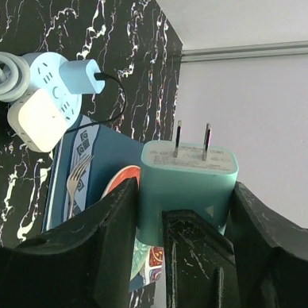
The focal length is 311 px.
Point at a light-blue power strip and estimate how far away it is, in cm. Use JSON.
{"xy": [45, 74], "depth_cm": 37.3}
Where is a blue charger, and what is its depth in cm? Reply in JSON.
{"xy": [81, 79], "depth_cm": 39.3}
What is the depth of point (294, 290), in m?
0.064
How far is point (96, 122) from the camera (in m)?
0.504
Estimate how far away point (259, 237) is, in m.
0.090
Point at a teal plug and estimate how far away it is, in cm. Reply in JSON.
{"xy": [188, 173], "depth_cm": 12.5}
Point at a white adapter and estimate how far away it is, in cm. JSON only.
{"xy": [37, 118], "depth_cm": 34.2}
